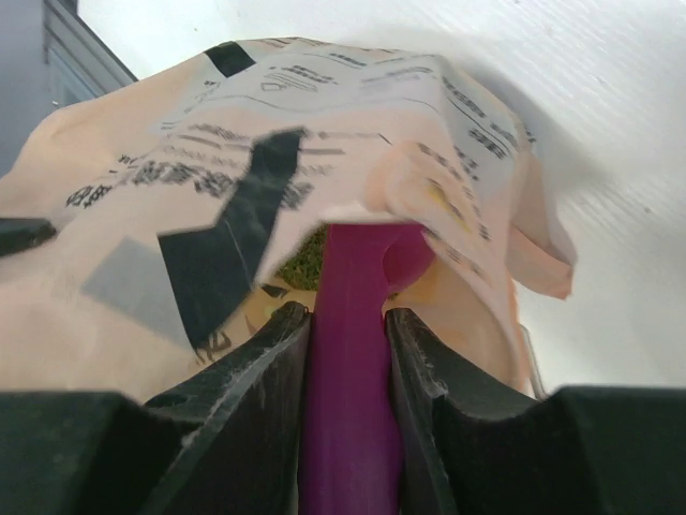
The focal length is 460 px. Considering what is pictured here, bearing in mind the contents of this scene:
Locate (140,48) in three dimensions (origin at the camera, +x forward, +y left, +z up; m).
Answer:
(0.442, 0.192, 0.199)

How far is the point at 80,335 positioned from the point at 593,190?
240mm

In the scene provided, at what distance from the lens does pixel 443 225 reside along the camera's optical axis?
4.89 inches

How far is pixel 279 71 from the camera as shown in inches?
7.96

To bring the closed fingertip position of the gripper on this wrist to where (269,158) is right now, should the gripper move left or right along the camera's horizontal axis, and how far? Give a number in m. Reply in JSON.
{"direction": "left", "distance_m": 0.025}

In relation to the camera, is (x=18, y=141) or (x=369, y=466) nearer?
(x=369, y=466)

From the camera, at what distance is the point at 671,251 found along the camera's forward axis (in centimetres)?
22.7

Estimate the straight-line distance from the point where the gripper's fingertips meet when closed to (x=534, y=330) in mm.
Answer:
191

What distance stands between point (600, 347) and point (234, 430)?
267 mm

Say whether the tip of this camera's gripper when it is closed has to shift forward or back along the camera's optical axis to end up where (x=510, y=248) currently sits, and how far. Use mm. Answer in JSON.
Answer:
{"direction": "forward", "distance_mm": 104}

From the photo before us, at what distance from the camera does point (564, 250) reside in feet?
0.86

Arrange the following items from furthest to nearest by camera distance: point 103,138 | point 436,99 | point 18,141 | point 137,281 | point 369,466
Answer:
point 18,141, point 103,138, point 436,99, point 137,281, point 369,466

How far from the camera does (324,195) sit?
125mm

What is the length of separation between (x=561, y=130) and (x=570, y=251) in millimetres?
69

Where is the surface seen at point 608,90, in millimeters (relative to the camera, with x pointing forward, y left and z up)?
(219, -129, 81)

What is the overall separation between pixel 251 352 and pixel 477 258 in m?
0.07

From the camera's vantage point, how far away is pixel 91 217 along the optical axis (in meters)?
0.14

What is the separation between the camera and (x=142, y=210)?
133mm

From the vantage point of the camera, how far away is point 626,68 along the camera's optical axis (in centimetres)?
21.1

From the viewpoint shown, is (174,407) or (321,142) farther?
(321,142)

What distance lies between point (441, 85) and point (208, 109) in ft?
0.31

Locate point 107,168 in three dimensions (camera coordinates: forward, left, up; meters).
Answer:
(0.200, 0.101, 0.038)

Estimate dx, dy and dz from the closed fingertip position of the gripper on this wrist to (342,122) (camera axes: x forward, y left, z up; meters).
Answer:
(0.004, 0.002, 0.062)

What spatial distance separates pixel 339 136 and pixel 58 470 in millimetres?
127

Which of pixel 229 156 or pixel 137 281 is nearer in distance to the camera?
pixel 137 281

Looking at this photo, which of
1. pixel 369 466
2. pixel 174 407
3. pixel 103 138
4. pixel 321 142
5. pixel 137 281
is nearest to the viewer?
pixel 174 407

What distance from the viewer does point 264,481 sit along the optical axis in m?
0.08
